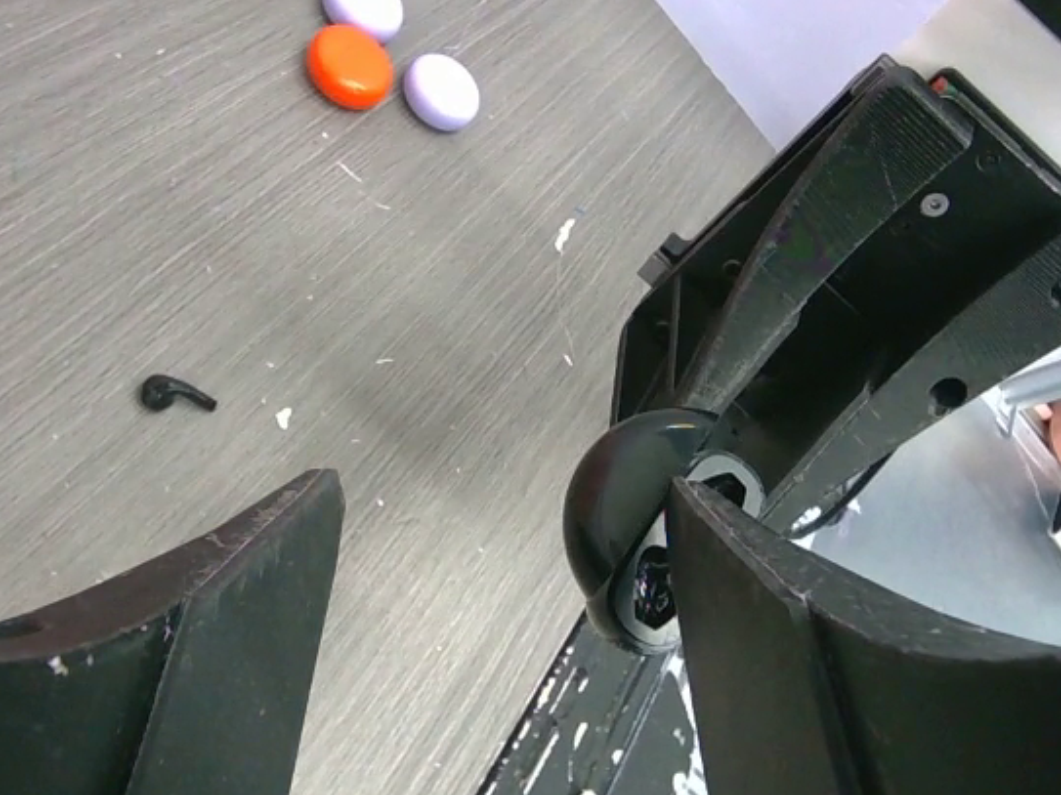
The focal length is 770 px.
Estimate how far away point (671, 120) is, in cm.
61.6
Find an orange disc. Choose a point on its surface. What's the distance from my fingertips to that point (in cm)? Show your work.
Where the fingertips would meet: at (498, 489), depth: about 14.9 cm
Orange disc: at (346, 61), depth: about 43.0 cm
Ahead = object depth - fingertip depth = 43.0 - 14.9 = 28.1 cm
Right of the fingertips: about -9.0 cm
Down from the fingertips: about -20.9 cm
Straight-line distance = sqrt(ahead^2 + right^2 + down^2) = sqrt(28.1^2 + (-9.0)^2 + (-20.9)^2) = 36.2 cm
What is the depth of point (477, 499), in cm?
41.5
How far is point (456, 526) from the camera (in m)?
0.404
